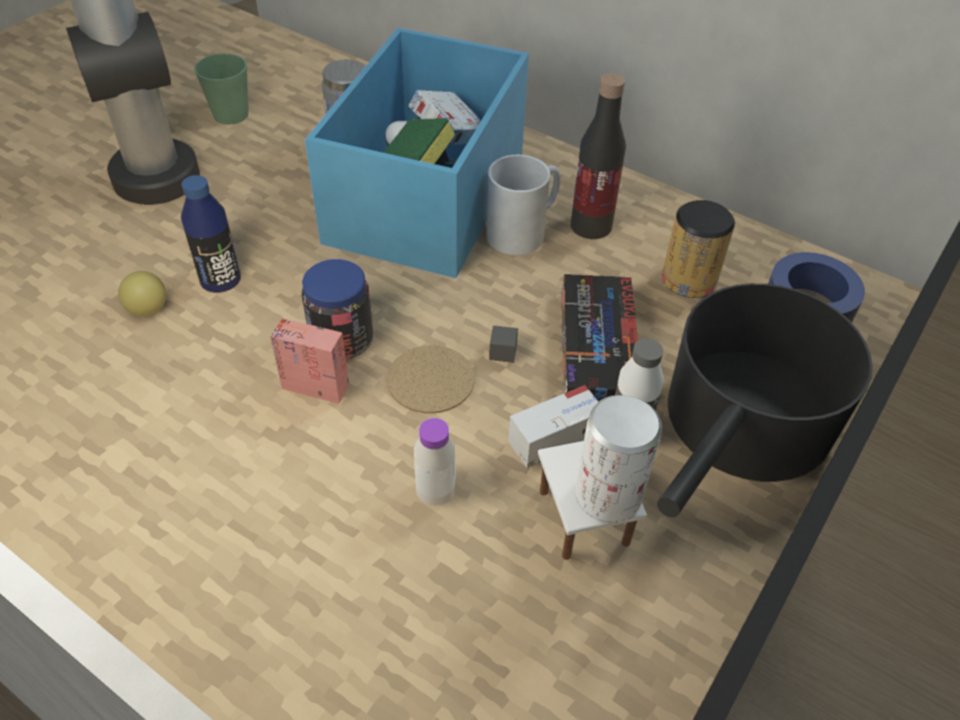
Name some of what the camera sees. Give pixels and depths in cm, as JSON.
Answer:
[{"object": "cup", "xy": [226, 91], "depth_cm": 135.8}, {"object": "ball", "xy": [142, 293], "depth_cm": 108.5}]

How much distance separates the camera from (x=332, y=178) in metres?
1.128

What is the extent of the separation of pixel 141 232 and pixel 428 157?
420 mm

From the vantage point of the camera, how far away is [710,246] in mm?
1097

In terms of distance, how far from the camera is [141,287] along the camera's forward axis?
108.5 cm

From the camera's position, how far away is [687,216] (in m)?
1.108

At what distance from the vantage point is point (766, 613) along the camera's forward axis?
29.02 inches

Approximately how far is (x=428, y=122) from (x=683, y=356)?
1.595 ft

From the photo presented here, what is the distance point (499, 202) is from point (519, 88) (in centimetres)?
19.7

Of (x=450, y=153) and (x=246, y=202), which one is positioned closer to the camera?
(x=246, y=202)

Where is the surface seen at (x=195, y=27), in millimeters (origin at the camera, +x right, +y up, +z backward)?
(-518, 605, -1612)

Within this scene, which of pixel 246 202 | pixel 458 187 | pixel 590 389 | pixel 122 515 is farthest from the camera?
pixel 246 202

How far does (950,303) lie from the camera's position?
2.529 metres

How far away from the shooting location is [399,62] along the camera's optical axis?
4.286 feet

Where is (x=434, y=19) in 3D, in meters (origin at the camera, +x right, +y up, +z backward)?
(-0.092, 0.688, -1.789)

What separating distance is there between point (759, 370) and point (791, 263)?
0.541 ft

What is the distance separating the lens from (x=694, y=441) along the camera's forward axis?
0.987 metres

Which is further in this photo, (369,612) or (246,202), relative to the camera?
(246,202)
